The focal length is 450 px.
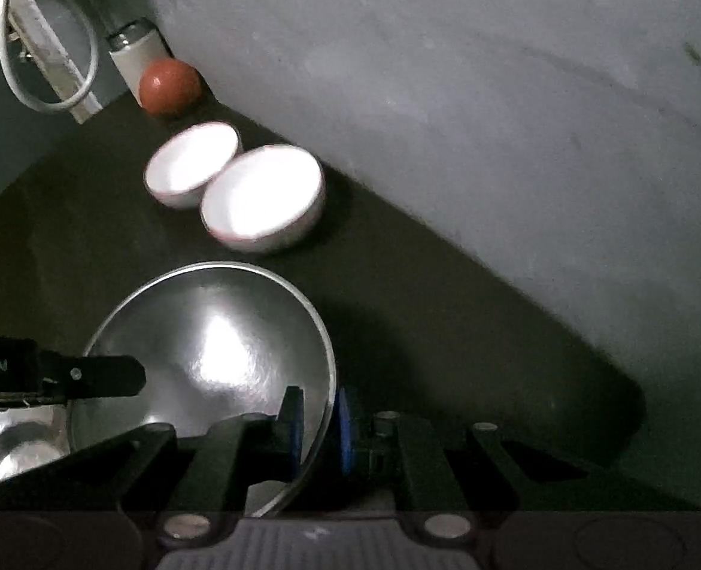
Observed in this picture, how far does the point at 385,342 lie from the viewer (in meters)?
0.253

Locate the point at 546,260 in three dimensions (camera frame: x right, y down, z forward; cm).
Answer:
(10.5, -1.3, 22.0)

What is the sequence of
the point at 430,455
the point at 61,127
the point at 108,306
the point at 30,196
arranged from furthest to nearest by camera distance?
the point at 61,127, the point at 30,196, the point at 108,306, the point at 430,455

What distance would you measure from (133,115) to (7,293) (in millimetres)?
277

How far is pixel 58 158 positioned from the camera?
495 mm

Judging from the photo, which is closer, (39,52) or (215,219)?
(215,219)

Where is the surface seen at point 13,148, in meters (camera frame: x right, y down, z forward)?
(-0.921, -0.383, 0.921)

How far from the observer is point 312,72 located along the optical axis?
27.5 centimetres

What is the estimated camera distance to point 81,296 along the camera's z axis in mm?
330

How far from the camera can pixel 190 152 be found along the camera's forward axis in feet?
1.185

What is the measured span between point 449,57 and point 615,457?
8.25 inches

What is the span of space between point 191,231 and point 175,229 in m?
0.019

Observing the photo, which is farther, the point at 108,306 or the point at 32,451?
the point at 108,306

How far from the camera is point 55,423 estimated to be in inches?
9.63

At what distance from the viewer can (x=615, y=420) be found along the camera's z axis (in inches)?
7.74

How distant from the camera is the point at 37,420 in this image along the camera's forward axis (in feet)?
0.804

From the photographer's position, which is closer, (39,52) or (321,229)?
(321,229)

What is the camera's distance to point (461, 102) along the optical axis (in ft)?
0.633

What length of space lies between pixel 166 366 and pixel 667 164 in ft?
0.732

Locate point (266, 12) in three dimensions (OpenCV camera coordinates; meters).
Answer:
(-0.054, -0.186, 0.257)

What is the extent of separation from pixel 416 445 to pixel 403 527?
0.093 feet

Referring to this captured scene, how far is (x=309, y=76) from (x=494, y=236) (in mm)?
164

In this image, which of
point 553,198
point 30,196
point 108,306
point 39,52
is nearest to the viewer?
point 553,198
